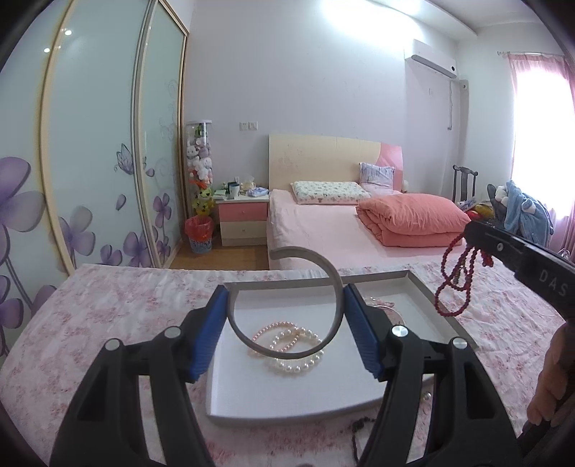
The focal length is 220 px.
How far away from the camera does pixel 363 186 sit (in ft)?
6.698

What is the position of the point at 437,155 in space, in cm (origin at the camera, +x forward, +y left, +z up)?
(225.8, -197.2, 103.5)

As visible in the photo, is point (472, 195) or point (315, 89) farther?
point (472, 195)

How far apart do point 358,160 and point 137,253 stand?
2.140m

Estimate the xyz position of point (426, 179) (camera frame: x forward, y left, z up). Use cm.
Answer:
(237.2, -180.6, 71.5)

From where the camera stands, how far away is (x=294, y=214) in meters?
1.586

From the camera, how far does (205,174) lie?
188.4cm

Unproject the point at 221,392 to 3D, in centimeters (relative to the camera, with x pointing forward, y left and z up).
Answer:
(18.4, 7.0, -16.9)

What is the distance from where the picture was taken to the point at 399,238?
114.3 centimetres

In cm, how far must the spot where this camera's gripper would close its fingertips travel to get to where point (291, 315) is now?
19.4

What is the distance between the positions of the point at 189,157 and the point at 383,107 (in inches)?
82.46

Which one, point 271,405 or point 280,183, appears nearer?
point 271,405

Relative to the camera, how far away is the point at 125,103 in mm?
885

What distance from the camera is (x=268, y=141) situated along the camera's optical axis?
6.641 ft

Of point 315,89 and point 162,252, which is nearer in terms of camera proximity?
point 162,252

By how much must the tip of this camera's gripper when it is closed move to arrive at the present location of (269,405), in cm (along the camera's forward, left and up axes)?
(4.6, 1.8, -14.1)

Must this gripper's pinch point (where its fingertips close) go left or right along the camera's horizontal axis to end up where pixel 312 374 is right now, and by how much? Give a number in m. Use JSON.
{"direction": "right", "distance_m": 0.030}

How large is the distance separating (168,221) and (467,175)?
10.649ft

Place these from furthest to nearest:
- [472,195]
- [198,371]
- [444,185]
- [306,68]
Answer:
[444,185] > [472,195] > [306,68] > [198,371]

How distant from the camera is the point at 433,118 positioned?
6.723ft

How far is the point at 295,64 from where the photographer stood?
172.3 centimetres

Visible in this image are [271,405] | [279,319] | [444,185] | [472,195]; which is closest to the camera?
[271,405]

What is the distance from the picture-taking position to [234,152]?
6.650 ft

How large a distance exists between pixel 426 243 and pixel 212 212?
180.6cm

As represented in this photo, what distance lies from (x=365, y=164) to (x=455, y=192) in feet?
4.182

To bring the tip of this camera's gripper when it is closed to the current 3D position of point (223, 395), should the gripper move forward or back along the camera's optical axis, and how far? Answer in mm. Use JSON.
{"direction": "forward", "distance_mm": 51}

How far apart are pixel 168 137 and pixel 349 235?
167.7 cm
